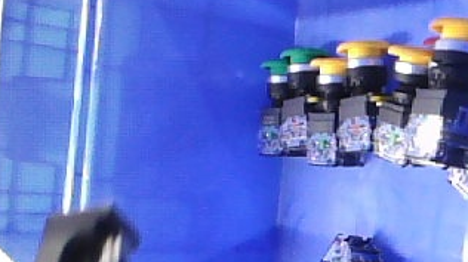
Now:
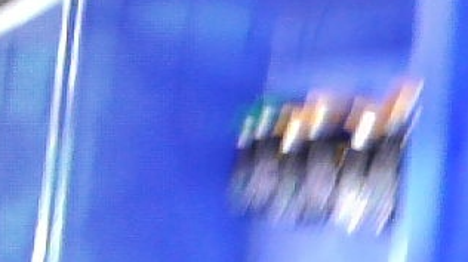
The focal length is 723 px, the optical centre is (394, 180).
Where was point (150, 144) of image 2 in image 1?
[177, 92]
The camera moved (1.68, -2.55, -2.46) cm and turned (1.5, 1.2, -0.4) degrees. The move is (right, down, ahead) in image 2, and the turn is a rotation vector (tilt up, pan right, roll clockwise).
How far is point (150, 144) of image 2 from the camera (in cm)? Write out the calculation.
Same point in image 1: (177, 92)
Lens distortion: small
Corrected for the turn = (177, 92) rotated by (-1.5, -1.2, 0.4) degrees = (162, 109)
Parallax in y = 109 − 144 = -35 px
Pixels from centre = 109 − 180 = -71 px
Depth = (focal length × move down − pixels from centre × move ahead) / parallax = (723 × (-2.55) − (-71) × (-2.46)) / (-35) = (-1843.65 − 174.66) / (-35) = -2018.31 / (-35) = 57.7 cm
